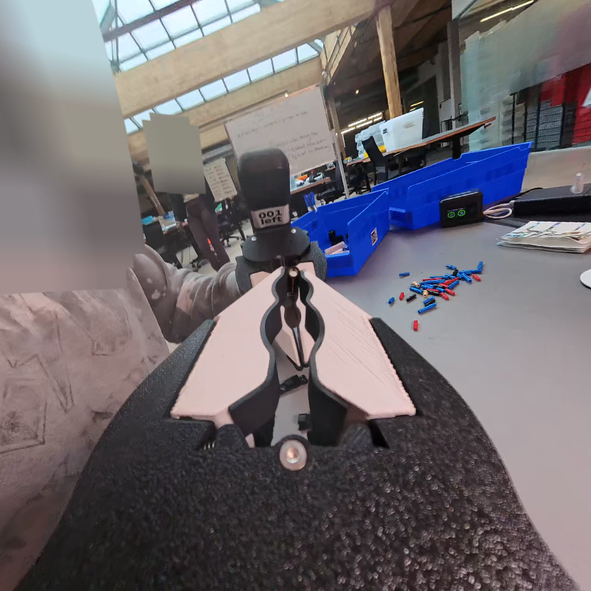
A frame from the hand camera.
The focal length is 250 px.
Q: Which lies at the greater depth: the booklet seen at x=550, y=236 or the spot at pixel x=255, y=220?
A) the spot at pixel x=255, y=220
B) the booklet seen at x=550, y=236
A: B)
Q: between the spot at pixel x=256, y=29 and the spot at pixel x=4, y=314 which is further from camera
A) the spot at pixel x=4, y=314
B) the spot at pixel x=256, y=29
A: B)
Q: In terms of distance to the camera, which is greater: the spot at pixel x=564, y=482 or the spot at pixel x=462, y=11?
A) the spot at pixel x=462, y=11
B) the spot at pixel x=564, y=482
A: A)
